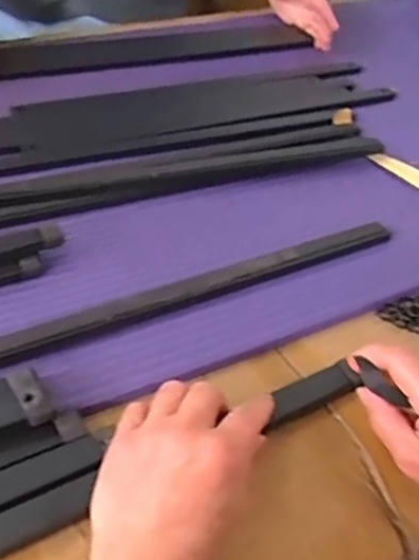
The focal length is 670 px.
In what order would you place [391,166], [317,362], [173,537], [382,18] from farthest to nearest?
1. [382,18]
2. [391,166]
3. [317,362]
4. [173,537]

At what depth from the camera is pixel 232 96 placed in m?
0.79

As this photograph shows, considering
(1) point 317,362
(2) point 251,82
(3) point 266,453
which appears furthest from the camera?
(2) point 251,82

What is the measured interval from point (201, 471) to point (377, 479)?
130mm

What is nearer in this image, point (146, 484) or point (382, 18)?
point (146, 484)

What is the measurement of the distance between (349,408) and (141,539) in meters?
0.17

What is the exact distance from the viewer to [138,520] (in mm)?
335

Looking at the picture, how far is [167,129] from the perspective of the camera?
0.74 metres

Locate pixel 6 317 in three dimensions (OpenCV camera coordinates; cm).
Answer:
(-15.0, 2.7, 51.1)

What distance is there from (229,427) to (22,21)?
906 mm

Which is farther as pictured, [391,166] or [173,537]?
[391,166]

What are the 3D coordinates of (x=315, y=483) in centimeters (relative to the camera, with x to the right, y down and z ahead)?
(6.4, 12.2, 40.8)

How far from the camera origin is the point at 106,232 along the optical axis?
0.56m

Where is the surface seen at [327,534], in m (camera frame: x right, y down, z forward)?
(0.069, 0.147, 0.394)

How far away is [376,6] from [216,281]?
0.66 m

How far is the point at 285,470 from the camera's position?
16.12 inches

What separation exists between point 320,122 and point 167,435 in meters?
0.51

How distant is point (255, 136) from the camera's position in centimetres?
74.8

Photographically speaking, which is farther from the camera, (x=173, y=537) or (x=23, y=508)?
(x=23, y=508)

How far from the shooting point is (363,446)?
16.48 inches

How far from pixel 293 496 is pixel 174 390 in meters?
0.10

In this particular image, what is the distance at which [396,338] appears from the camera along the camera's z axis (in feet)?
1.60

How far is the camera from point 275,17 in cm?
101.3
